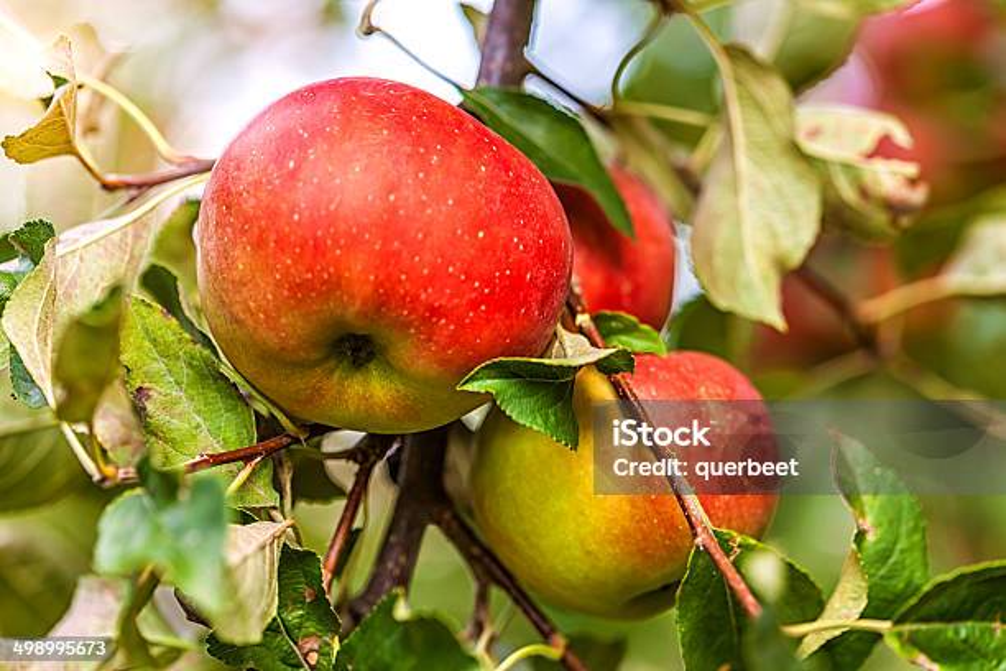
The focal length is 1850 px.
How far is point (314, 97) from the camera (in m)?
0.38
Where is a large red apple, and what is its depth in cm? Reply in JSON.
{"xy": [375, 254], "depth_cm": 35.7}
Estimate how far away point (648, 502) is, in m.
0.40
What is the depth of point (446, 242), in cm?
36.1
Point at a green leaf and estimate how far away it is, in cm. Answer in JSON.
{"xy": [755, 194], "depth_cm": 48.0}
